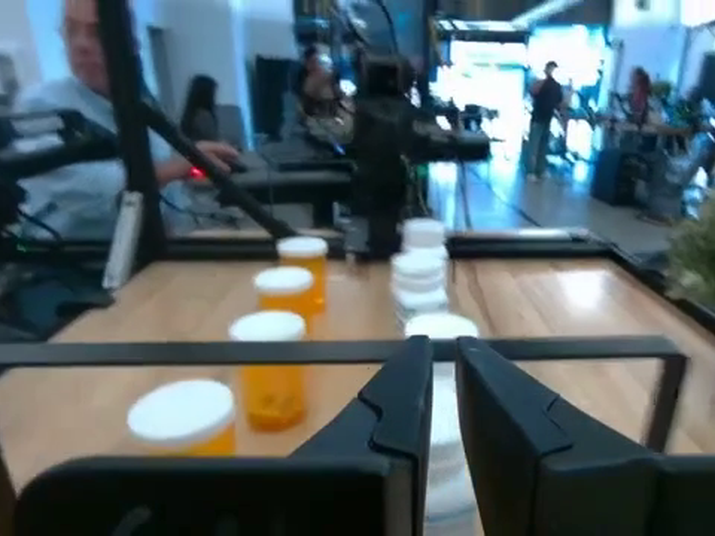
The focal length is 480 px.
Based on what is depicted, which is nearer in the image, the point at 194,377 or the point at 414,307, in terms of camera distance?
the point at 414,307

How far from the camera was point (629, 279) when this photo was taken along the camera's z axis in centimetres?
67.1

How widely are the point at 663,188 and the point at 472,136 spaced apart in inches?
173.74

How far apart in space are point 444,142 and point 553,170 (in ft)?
16.89

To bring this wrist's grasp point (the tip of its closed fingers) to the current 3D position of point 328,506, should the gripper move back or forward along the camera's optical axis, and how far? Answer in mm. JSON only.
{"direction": "back", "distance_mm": 73}

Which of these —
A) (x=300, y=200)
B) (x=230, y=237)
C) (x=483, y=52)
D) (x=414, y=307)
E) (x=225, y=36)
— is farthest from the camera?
(x=483, y=52)

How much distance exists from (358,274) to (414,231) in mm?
257

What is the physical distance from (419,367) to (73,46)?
1.07 meters

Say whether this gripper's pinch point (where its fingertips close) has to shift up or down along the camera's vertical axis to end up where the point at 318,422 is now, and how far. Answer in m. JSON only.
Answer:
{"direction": "down", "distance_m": 0.081}

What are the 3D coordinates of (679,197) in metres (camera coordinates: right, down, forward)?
(3.253, -0.715, 4.518)

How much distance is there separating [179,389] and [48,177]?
81.6 cm

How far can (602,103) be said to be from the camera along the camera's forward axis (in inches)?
192.89

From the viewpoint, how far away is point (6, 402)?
1.362ft

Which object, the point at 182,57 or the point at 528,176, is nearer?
the point at 182,57

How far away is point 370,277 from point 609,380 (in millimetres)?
356

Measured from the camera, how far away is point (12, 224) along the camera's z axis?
81.8cm

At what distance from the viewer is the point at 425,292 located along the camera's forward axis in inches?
13.95

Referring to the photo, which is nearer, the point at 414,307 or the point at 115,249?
the point at 414,307

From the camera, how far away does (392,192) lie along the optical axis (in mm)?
729

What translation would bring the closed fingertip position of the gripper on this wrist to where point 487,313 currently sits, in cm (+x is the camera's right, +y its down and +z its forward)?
(13.8, 3.6, 46.3)

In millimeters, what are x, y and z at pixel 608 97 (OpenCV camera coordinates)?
(2686, -1826, 4877)

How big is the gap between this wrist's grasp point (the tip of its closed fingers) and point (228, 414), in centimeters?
15.0

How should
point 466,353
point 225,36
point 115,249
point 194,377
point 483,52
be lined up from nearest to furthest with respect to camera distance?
1. point 466,353
2. point 194,377
3. point 115,249
4. point 225,36
5. point 483,52

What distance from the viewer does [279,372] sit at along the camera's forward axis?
0.30 meters

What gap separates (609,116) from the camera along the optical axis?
489.4 cm

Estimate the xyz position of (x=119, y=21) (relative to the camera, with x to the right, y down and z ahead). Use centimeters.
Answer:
(-31.5, -33.0, 67.3)

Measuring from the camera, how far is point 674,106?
14.774ft
